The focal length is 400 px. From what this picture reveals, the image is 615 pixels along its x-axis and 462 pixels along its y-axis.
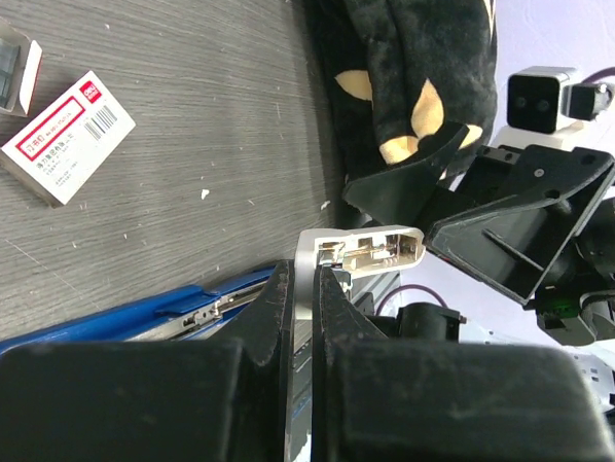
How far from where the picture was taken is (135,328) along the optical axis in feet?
0.811

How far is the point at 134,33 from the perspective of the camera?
0.264m

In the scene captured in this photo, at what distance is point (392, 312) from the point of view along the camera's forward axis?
80.0cm

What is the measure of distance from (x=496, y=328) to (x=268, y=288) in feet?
2.694

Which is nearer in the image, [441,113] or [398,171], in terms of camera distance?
[398,171]

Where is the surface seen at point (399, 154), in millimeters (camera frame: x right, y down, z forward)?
(110, -91, 482)

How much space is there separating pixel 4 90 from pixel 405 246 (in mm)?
210

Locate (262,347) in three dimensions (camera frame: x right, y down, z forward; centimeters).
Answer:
(-0.8, 2.2, 7.6)

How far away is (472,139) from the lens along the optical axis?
51.1cm

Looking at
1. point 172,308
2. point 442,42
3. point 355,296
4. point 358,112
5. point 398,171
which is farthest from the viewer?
point 355,296

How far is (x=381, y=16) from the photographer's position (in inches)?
16.75

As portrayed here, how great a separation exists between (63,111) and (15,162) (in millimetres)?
37

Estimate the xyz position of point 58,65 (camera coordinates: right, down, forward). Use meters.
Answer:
(-0.138, -0.091, 0.219)

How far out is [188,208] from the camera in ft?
1.012

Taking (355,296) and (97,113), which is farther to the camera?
(355,296)

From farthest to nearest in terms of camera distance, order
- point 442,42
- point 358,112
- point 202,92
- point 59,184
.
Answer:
1. point 358,112
2. point 442,42
3. point 202,92
4. point 59,184

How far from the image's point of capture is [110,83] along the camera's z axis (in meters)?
0.249

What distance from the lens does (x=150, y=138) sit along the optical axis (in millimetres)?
276

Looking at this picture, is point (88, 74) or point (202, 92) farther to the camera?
point (202, 92)

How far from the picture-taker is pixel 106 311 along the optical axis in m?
0.241

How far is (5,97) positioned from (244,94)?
0.700ft

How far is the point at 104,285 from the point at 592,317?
36.7cm

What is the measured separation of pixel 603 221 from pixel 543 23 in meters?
0.539
